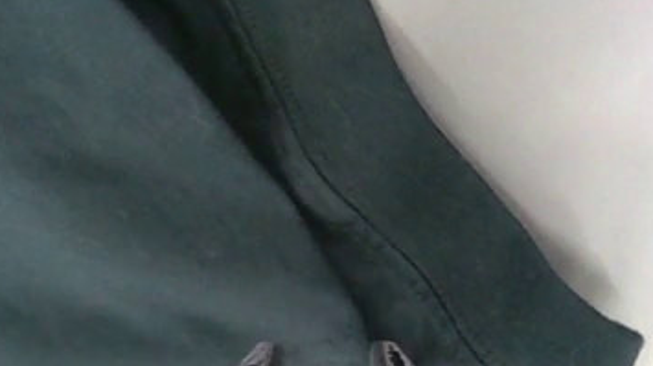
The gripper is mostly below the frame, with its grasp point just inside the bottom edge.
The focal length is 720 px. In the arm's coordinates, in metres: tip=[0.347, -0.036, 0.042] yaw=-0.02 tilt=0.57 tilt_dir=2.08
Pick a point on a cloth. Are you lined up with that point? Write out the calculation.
Cloth: pixel (96, 138)
Spot straight below the gripper: (357, 304)
Offset right in the picture ≈ -0.057 m
Offset up in the picture ≈ 0.038 m
Picture right, in the arm's axes = (cos(yaw), sin(yaw)) = (cos(-0.02), sin(-0.02)) = (1.000, -0.020)
Picture up, in the arm's axes = (-sin(yaw), cos(yaw)) = (0.020, 1.000)
Move = offset right · picture right + offset up · picture up = -0.057 · (1.000, -0.020) + 0.038 · (0.020, 1.000) = (-0.056, 0.039) m
New position = tip + move = (0.347, -0.036) + (-0.056, 0.039) = (0.291, 0.003) m
Length of the move = √((-0.056)² + 0.039²) = 0.068 m
Lined up (within 0.02 m)? 0.068 ≥ 0.02, so no
